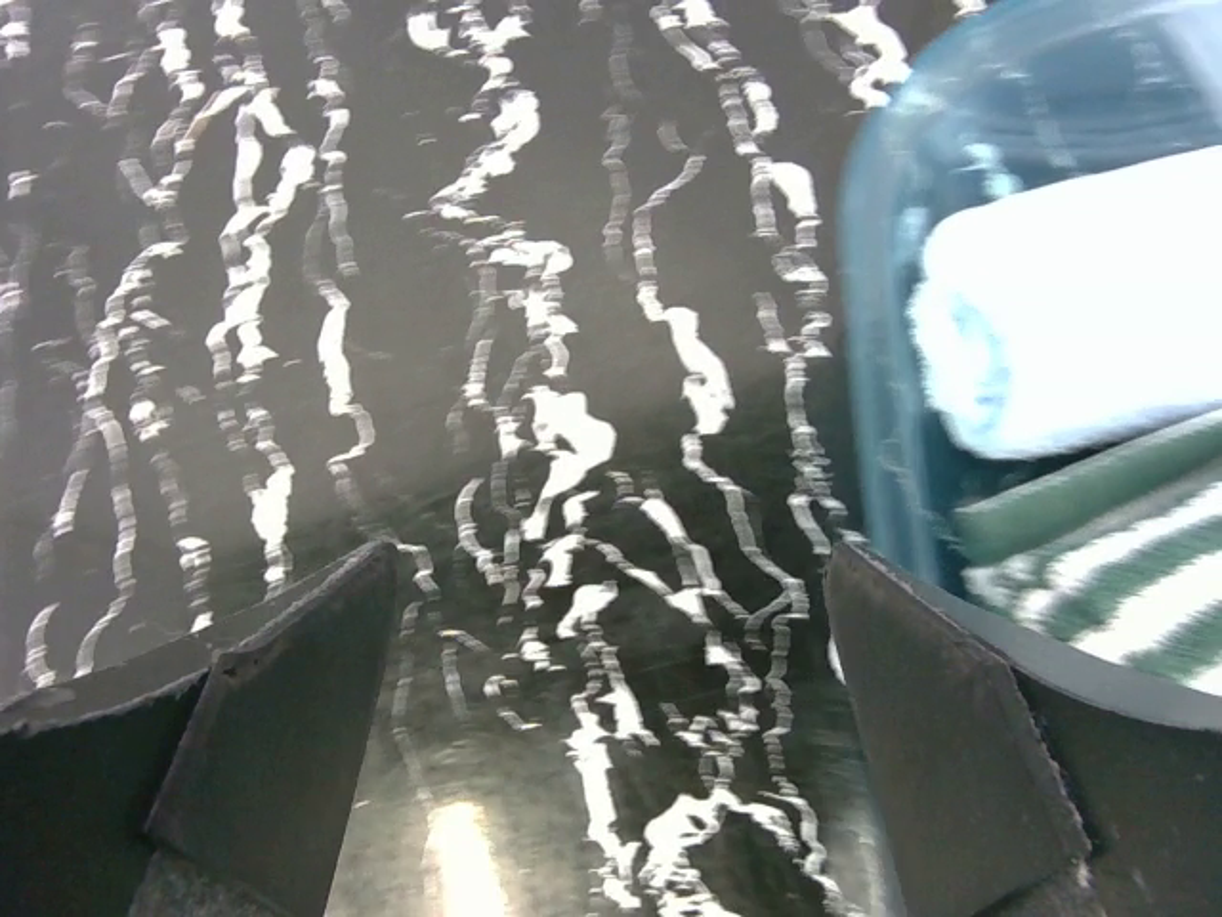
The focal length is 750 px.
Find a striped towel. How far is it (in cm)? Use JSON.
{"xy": [1127, 574], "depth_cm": 15.5}
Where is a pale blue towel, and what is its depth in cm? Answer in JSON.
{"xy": [1089, 316], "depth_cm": 19.5}
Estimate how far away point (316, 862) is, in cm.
11.0
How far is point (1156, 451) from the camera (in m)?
0.189
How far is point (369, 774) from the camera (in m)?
0.261
